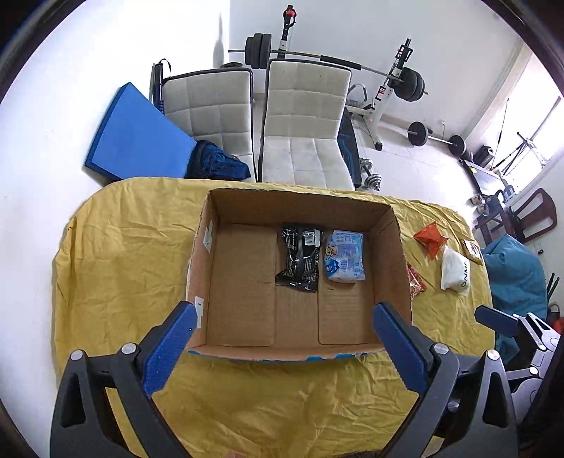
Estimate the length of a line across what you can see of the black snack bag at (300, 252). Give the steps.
Physical size ≈ 12.0 cm
Edge pixels: (295, 287), (304, 227)
Size in the image = √((304 − 295)² + (287 − 227)²) = 61 px
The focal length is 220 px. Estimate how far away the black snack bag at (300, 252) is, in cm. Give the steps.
Depth = focal length × physical size ÷ size in the image = 220 × 12.0 ÷ 61 = 43.3 cm
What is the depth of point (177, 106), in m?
0.684
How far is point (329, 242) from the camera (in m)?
0.422
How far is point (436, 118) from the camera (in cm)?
182.1
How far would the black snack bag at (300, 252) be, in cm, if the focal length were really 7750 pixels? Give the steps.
Depth = focal length × physical size ÷ size in the image = 7750 × 12.0 ÷ 61 = 1524.6 cm
